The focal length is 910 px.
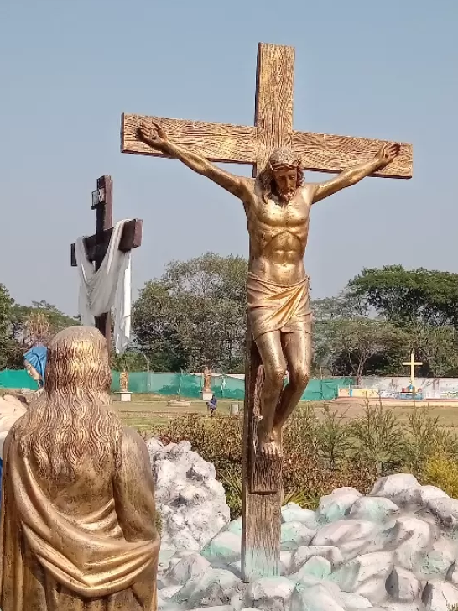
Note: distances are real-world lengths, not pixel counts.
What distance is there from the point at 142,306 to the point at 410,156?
5156 centimetres

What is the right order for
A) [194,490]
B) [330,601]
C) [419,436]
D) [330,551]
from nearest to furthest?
[330,601]
[330,551]
[194,490]
[419,436]

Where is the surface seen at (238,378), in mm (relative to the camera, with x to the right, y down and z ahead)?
(512, 3867, 48291)

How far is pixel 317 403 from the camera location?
41545mm

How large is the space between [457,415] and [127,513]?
36598mm

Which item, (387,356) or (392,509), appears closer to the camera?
(392,509)

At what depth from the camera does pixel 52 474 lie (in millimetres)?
3346

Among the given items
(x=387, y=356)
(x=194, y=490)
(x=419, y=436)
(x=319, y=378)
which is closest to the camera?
(x=194, y=490)

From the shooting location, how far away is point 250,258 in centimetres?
717

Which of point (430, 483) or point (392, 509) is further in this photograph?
point (430, 483)

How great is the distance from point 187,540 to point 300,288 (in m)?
3.26

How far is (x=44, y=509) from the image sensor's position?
11.0 feet

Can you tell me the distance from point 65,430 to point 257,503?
3989 mm

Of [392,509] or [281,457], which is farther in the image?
[392,509]

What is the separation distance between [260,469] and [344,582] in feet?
3.71

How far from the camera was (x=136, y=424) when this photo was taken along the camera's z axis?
2634cm

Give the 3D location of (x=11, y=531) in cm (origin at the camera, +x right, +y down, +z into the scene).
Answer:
(-81, 84, 341)

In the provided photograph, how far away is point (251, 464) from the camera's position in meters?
7.13

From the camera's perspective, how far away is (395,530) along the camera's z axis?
794 cm

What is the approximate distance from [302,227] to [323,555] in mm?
2781

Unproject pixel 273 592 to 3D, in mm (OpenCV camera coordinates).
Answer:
(325, 2074, 6640)

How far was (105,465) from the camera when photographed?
336 centimetres

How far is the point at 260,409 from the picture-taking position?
7.04 m
